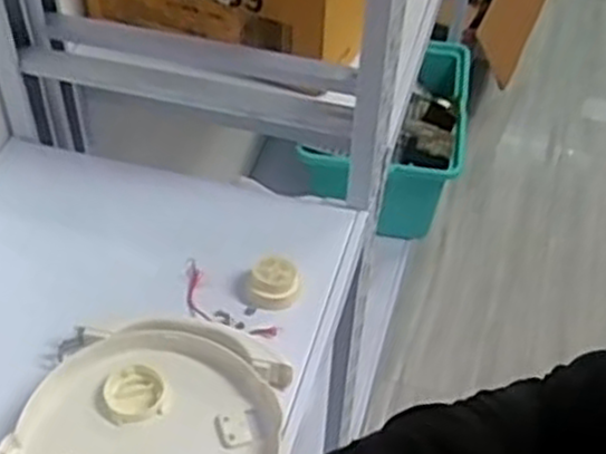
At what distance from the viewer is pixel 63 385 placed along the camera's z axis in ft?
2.301

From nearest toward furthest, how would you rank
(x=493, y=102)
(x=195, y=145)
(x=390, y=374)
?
(x=195, y=145) < (x=390, y=374) < (x=493, y=102)

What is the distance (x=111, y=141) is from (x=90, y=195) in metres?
0.138

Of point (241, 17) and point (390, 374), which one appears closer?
point (241, 17)

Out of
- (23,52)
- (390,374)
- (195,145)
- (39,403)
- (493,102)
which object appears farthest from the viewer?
(493,102)

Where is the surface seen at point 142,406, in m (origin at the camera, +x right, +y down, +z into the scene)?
(-0.134, 0.150, 0.715)

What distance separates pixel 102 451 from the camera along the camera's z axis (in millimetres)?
693

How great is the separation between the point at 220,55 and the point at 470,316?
1.357 meters

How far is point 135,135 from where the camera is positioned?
1.085 m

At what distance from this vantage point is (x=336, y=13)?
1.045 meters

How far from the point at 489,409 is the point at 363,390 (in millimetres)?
1556

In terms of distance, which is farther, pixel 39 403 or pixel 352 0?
pixel 352 0

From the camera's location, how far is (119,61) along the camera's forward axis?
3.119 feet

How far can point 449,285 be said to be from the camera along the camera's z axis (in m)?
2.077

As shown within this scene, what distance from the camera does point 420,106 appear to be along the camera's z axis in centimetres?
195.5

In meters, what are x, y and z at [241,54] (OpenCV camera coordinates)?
(-0.064, -0.179, 0.916)

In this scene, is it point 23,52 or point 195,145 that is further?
point 195,145

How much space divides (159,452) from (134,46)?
0.459 meters

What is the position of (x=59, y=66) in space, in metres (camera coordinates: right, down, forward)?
(-0.263, -0.174, 0.947)

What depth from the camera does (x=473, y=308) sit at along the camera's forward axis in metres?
2.120

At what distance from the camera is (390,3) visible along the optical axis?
0.775 metres

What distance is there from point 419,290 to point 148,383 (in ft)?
4.448

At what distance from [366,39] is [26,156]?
1.304 ft
